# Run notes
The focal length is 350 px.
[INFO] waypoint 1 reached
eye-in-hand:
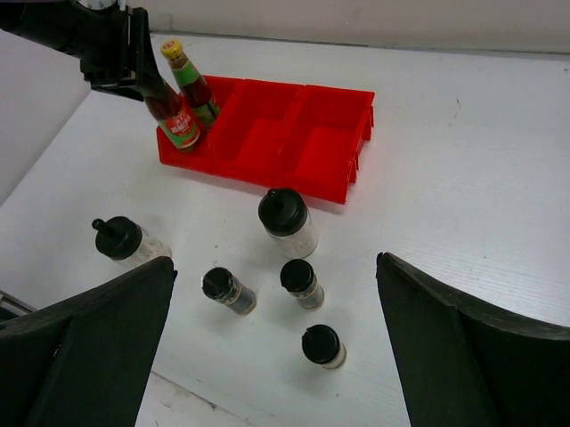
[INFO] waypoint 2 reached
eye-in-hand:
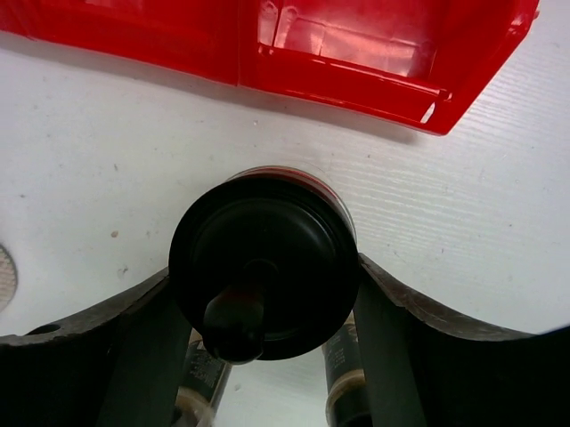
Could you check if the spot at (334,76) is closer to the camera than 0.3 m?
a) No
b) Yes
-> b)
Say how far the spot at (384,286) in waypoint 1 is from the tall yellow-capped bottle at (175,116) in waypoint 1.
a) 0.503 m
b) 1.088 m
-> a)
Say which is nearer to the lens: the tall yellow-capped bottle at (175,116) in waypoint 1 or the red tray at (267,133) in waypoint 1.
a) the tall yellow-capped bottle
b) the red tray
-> a)
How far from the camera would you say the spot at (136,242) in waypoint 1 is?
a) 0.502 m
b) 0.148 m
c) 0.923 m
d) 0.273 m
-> a)
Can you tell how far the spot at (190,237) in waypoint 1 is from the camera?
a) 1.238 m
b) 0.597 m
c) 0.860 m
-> b)
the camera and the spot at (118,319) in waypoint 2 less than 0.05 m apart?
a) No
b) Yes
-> a)
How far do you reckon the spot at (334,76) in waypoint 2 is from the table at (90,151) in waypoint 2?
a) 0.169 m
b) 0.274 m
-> a)
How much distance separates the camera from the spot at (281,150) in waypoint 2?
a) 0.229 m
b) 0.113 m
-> a)
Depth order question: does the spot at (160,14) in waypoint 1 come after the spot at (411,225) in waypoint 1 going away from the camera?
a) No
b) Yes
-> b)
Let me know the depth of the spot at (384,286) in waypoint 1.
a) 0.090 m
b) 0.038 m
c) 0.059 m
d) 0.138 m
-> d)
